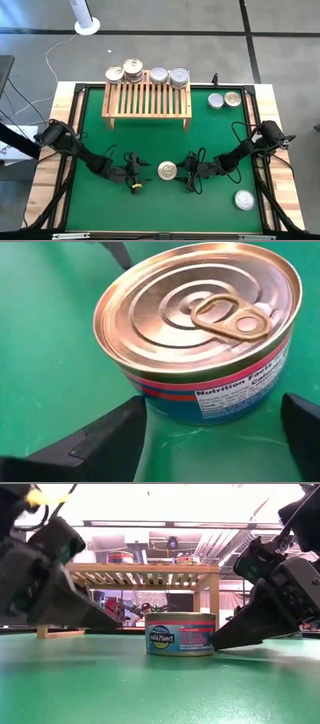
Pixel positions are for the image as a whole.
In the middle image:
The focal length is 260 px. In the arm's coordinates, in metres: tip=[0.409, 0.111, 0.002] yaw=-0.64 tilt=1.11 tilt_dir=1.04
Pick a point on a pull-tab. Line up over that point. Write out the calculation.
Pull-tab: at (234, 315)
Going straight down, the gripper lands at: (216, 405)
Error right in the image: about 0.013 m
Error up in the image: about 0.013 m
Image right, in the arm's axes = (cos(yaw), sin(yaw)) = (cos(-0.64), sin(-0.64)) = (0.802, -0.597)
Image up, in the arm's axes = (-sin(yaw), cos(yaw)) = (0.597, 0.802)
Move = error right * image right + error up * image up = 0.013 * (0.802, -0.597) + 0.013 * (0.597, 0.802) = (0.018, 0.003) m
Target = tip + move = (0.409, 0.111) + (0.018, 0.003) = (0.427, 0.114) m
Distance to move = sqrt(0.018^2 + 0.003^2) = 0.018 m
Lined up before the move (within 0.02 m)? 0.018 < 0.02, so yes
